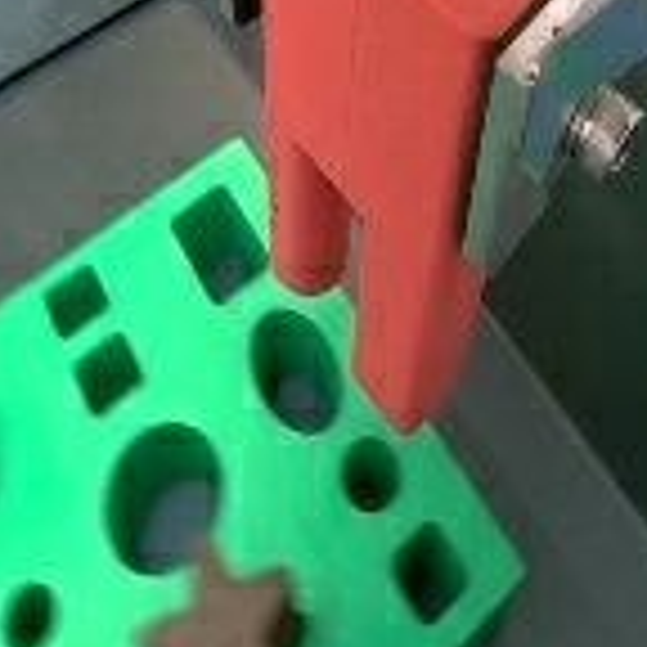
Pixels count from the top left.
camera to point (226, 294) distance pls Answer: Around 16.1 in
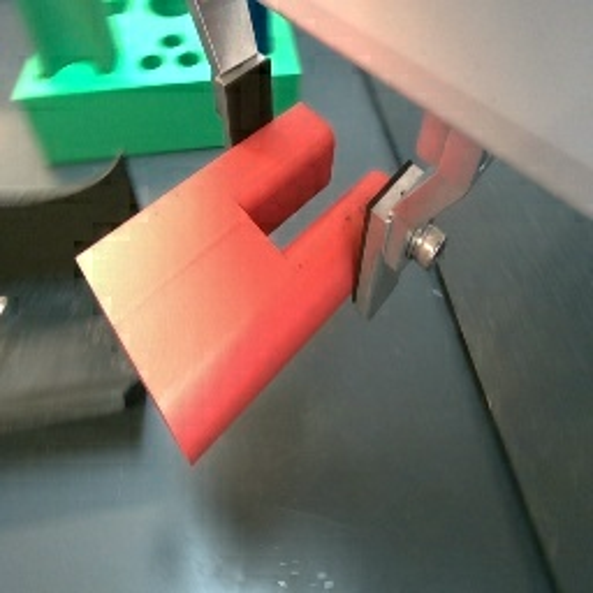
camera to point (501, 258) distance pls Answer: Around 9.1 in
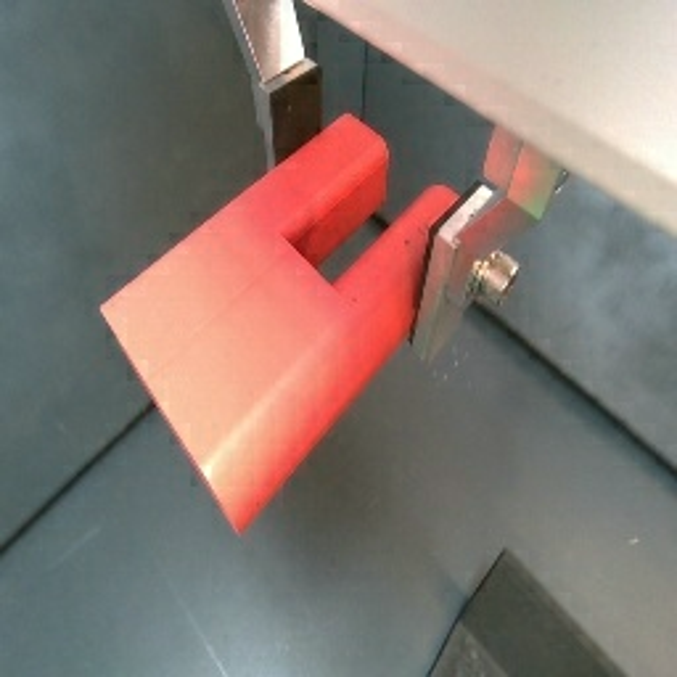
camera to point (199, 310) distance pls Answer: Around 4.8 in
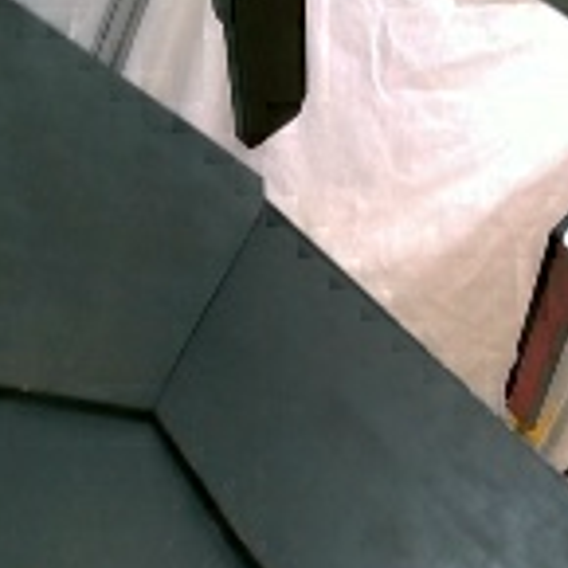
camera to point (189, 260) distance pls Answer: Around 21.7 in
